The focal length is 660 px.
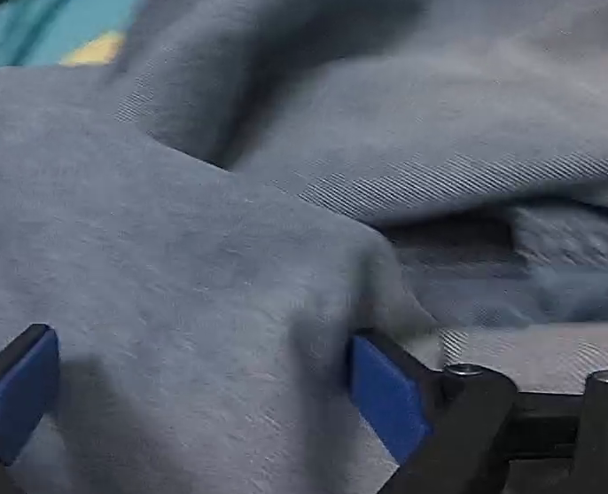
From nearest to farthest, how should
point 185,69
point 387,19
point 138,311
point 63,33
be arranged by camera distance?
point 138,311 → point 185,69 → point 387,19 → point 63,33

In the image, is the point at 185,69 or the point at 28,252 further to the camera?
the point at 185,69

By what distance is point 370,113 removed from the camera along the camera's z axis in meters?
0.220

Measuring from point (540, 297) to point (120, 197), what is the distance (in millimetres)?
110

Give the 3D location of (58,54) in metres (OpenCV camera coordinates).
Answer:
(-0.174, -0.137, 0.438)

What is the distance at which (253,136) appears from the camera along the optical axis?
0.780ft

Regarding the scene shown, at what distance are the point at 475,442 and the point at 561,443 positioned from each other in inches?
0.71

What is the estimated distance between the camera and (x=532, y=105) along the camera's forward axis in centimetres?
19.1

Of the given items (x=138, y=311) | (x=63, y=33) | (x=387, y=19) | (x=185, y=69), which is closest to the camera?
(x=138, y=311)

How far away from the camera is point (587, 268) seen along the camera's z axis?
0.157 m

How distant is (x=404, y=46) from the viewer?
0.914ft

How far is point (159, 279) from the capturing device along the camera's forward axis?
147 mm

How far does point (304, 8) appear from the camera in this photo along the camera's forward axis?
0.252 metres

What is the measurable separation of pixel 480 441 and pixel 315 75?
0.199m

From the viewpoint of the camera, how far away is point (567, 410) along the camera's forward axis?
8.9 centimetres

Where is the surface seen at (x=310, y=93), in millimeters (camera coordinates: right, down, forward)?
(3, -58, 247)

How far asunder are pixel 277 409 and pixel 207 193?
0.055 meters

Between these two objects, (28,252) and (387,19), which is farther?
(387,19)

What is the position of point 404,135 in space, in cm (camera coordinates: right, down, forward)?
(3.0, -3.3, 19.4)

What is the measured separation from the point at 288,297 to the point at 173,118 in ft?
0.348

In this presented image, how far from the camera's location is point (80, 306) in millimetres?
148

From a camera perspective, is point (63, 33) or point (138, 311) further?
point (63, 33)
